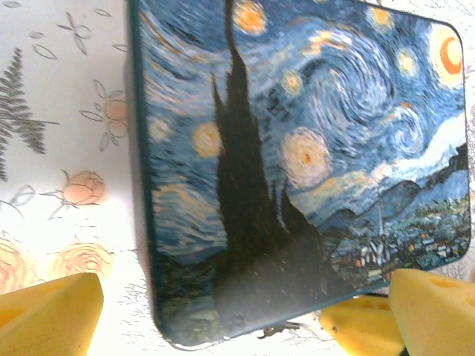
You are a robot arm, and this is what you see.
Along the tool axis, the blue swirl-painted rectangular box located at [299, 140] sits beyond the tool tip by 3.7 cm.
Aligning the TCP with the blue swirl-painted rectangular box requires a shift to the right.
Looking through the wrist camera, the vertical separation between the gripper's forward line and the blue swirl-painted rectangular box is 3.7 cm up.
